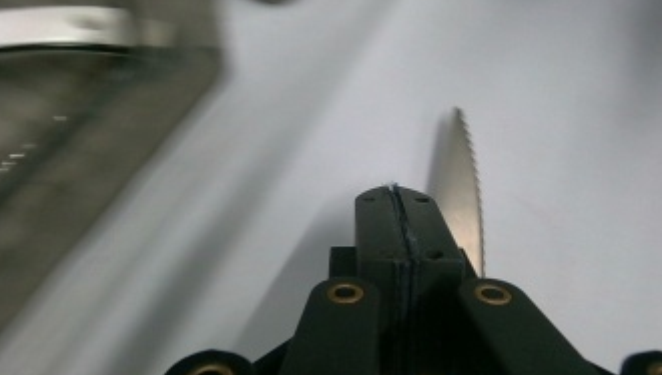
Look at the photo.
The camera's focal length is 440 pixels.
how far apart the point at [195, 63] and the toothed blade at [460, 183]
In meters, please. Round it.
about 0.08 meters
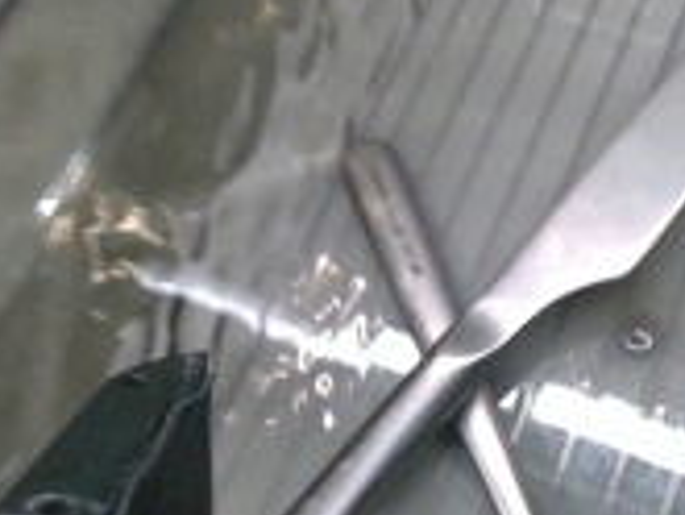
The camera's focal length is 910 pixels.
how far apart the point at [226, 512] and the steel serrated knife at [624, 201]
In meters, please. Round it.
about 0.10 meters
